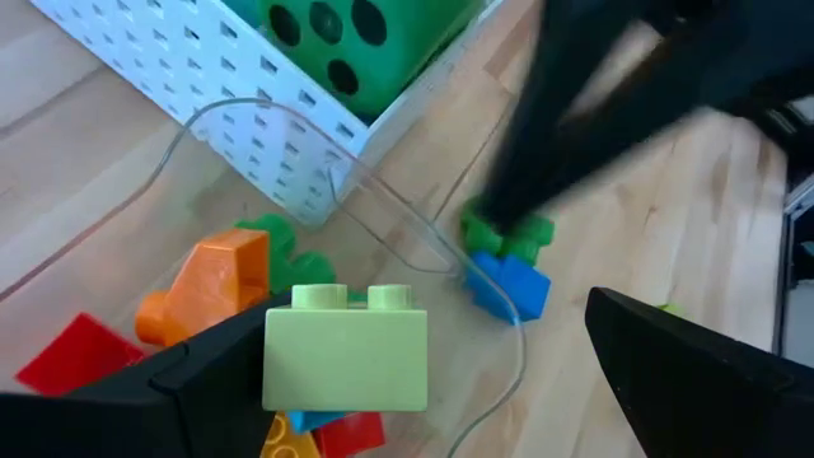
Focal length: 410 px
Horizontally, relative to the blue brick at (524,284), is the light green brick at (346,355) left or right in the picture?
Left.
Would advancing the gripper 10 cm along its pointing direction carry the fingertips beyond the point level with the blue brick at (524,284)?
Nope.
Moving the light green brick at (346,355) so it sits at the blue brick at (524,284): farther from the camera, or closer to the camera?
Farther.
